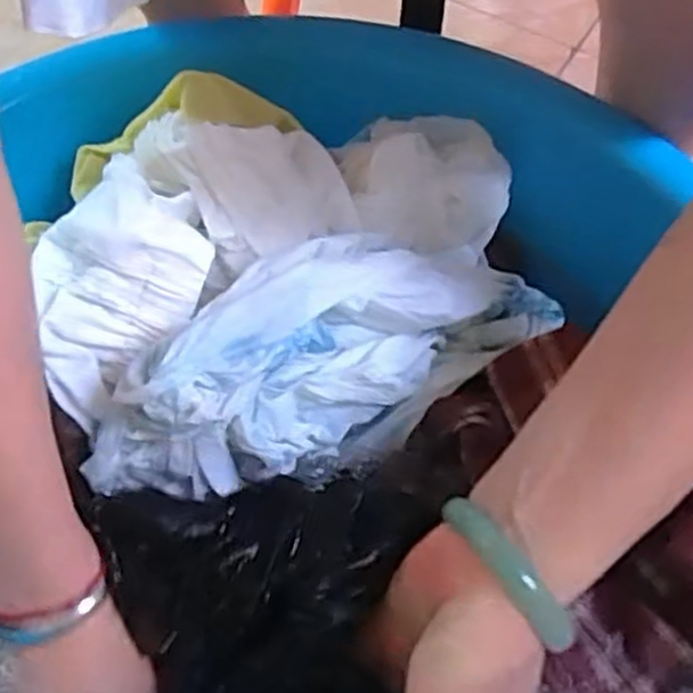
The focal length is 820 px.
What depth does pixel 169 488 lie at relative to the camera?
16.13 inches

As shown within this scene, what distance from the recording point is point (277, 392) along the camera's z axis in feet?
1.238

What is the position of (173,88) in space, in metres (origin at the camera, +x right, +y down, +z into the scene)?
(-0.088, -0.131, 0.399)

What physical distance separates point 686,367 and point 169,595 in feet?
0.745

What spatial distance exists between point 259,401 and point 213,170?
0.113 m

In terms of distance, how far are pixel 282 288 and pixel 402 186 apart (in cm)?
10.9

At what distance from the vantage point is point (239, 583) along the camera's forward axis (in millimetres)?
351

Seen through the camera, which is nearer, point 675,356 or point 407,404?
point 675,356

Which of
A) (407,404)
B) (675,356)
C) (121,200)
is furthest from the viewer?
(407,404)

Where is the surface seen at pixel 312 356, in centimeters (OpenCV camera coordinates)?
(-1.7, 0.3, 38.3)

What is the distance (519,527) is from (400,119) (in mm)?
261

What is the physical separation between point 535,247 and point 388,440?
0.141 meters

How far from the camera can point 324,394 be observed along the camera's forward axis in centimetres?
38.0

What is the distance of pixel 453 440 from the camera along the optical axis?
40.1cm

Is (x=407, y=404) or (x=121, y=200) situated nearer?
(x=121, y=200)

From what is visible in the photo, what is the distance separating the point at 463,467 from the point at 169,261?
0.170m

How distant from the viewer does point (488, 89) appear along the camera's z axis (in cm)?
47.1

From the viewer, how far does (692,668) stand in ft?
1.219

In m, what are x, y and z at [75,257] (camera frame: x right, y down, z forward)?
(-0.135, -0.045, 0.394)

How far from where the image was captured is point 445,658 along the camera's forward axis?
1.062 ft

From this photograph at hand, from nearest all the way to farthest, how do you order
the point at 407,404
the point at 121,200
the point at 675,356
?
the point at 675,356, the point at 121,200, the point at 407,404

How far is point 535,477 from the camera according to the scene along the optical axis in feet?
1.049
